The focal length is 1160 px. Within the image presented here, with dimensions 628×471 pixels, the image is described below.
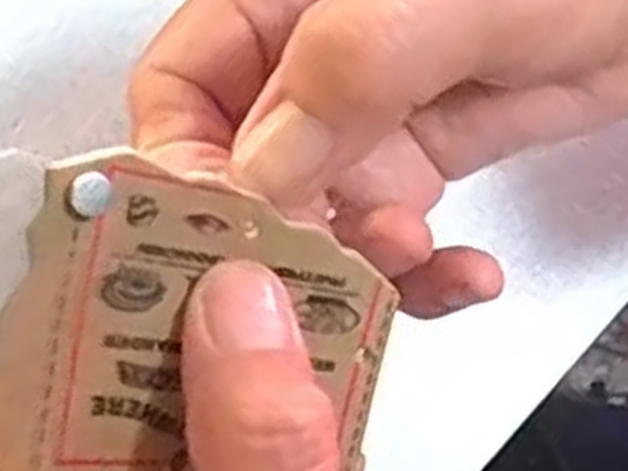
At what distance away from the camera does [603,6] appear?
0.700ft

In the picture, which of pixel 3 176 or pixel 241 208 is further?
pixel 241 208

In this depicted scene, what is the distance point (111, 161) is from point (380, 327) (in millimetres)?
61

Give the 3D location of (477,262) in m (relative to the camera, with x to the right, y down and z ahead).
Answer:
(0.032, 0.005, 0.227)

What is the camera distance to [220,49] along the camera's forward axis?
22.2 centimetres

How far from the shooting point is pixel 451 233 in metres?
0.311

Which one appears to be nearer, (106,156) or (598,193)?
(106,156)

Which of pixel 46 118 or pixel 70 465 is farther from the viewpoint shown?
pixel 46 118

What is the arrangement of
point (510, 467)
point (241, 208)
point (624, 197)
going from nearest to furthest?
point (241, 208) → point (624, 197) → point (510, 467)

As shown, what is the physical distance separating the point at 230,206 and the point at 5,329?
42 millimetres

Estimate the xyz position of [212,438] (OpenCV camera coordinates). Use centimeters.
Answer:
(-1.6, 3.1, 17.8)

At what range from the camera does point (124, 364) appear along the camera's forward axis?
0.190 metres

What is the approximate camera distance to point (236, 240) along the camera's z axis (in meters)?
0.197

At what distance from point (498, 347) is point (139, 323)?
13.7 cm

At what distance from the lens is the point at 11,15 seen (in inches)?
13.15

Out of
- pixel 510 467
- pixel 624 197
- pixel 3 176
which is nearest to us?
pixel 3 176

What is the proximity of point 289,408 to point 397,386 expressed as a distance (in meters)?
0.126

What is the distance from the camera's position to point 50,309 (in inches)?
7.16

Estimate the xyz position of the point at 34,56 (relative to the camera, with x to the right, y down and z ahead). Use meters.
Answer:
(-0.078, -0.050, 0.330)

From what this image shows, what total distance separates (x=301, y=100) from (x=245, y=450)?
59mm

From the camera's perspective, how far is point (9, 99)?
32.4cm

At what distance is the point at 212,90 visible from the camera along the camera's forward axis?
224 millimetres

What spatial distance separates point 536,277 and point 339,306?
0.362 ft
